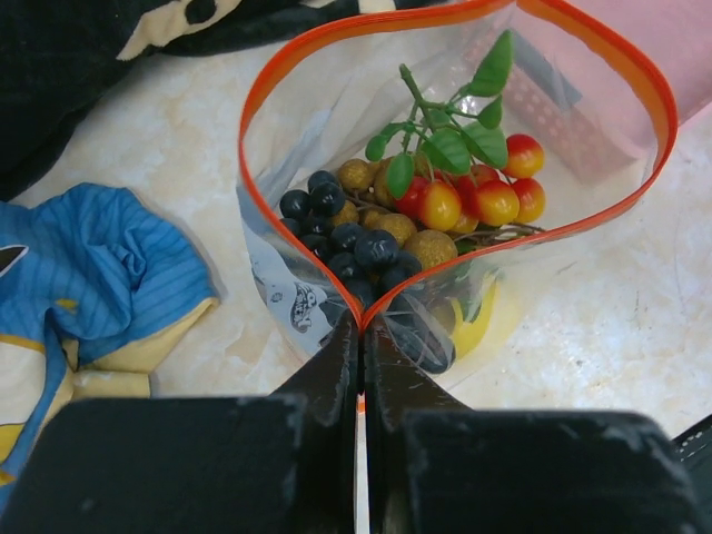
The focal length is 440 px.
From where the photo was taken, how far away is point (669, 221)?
14.81 inches

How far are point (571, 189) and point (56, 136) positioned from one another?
0.479 meters

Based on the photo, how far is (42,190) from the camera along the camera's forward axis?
1.354 ft

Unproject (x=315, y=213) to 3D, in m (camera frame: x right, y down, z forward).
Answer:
(-0.024, -0.028, 0.225)

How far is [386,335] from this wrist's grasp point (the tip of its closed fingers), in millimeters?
29

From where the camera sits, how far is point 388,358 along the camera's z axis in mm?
101

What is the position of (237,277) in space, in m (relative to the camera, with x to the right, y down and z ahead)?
(-0.110, 0.009, 0.386)

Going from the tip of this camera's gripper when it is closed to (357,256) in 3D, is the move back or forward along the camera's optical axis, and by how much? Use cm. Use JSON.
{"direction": "forward", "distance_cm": 4.7}

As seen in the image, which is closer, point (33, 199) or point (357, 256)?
point (357, 256)

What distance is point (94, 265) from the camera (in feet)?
1.161

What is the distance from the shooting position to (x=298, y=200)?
8.54 inches

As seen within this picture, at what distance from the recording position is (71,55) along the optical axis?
33.7cm

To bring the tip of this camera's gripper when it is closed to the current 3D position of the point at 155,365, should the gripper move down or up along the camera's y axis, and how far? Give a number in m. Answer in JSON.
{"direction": "down", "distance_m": 0.063}

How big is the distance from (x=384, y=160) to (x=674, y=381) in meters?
0.305

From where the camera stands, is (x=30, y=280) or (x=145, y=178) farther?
(x=145, y=178)

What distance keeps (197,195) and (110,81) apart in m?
0.123

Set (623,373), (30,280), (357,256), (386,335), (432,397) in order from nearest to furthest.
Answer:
(432,397) < (386,335) < (357,256) < (30,280) < (623,373)

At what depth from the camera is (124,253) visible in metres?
0.363

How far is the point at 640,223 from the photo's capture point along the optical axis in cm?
37.7

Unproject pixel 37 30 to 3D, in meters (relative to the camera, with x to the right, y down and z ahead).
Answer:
(-0.234, -0.171, 0.311)

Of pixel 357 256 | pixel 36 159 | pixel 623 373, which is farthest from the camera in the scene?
pixel 36 159

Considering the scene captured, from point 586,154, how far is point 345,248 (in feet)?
0.947

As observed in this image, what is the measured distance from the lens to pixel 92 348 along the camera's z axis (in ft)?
1.162

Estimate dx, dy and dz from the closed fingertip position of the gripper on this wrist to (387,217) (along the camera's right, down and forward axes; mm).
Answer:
(13, -45, 78)

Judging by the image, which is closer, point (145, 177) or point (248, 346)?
point (248, 346)

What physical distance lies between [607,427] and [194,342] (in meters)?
0.384

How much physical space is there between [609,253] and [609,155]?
86mm
